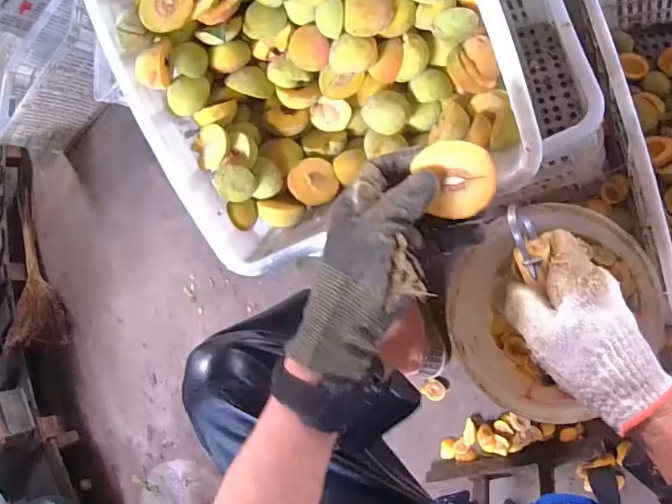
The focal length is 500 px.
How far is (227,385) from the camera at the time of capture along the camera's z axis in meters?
0.433

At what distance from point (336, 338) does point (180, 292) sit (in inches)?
34.53

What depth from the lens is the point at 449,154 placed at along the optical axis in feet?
1.042

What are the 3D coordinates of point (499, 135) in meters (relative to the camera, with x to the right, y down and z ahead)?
(0.159, -0.124, 0.481)

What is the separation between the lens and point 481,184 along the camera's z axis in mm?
316

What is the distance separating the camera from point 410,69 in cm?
49.2

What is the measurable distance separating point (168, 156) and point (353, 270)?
31.0cm

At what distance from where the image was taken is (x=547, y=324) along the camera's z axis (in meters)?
0.269

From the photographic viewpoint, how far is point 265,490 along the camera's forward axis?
0.307 meters

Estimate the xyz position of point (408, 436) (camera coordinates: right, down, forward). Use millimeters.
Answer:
(117, 311, 791)

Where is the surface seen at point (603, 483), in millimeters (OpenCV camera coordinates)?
(263, 230, 402)

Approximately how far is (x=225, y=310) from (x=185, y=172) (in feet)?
1.745

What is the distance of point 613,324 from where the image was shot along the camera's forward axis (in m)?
0.252

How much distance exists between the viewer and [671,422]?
222mm

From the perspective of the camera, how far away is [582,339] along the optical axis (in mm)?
255
